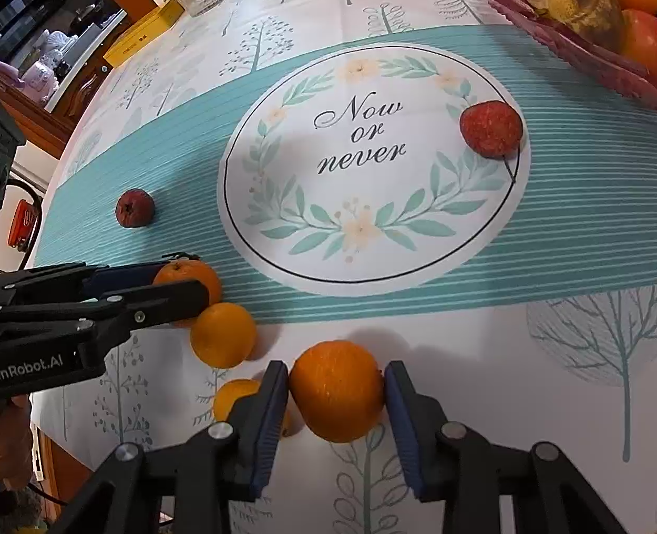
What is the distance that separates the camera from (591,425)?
0.09 m

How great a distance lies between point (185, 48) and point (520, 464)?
1.761 feet

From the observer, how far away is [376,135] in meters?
0.18

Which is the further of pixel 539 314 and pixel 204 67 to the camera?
pixel 204 67

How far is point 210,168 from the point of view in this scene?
221mm

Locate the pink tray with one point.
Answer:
[649, 81]

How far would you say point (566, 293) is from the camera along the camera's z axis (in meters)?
0.12

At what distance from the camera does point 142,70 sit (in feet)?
1.29

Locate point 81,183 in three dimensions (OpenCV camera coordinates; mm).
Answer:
(-331, -118, 327)

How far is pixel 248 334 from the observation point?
150 millimetres

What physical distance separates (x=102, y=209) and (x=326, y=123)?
248 mm

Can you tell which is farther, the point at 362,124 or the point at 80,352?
the point at 362,124

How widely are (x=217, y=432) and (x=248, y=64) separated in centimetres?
30.9

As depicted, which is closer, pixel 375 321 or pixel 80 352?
pixel 80 352

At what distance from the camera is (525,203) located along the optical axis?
137 millimetres

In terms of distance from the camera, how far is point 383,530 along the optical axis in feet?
0.36

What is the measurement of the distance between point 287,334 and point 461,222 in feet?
0.34

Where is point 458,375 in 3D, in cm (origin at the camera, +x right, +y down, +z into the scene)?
(5.6, 4.6, 12.5)
